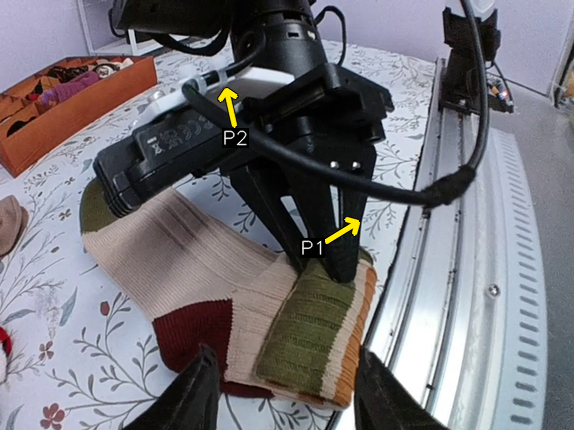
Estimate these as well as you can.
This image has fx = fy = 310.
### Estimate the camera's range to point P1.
Approximately 16.2 centimeters.

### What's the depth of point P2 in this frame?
Approximately 11.7 centimeters.

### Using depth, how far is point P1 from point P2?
Approximately 9.5 centimeters.

